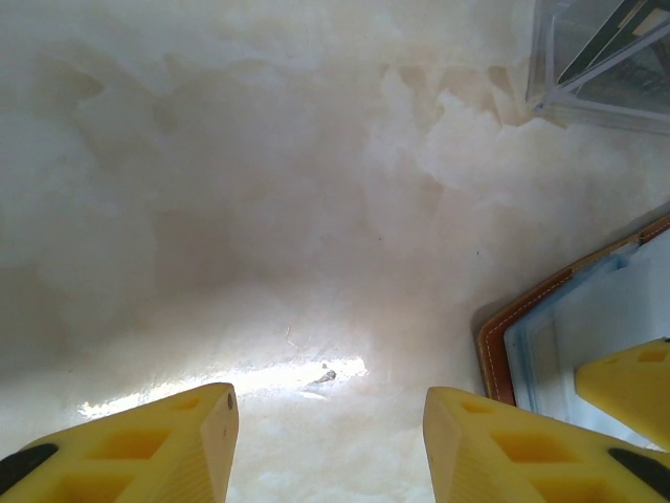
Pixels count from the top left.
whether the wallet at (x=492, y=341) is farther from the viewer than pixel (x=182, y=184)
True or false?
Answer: True
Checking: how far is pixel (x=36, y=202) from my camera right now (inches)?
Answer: 3.9 inches
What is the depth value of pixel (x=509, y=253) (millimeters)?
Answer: 162 millimeters
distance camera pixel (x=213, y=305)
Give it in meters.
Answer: 0.119 meters
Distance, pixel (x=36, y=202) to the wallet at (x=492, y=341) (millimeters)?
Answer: 156 millimeters
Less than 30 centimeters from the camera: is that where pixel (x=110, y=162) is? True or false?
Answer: True
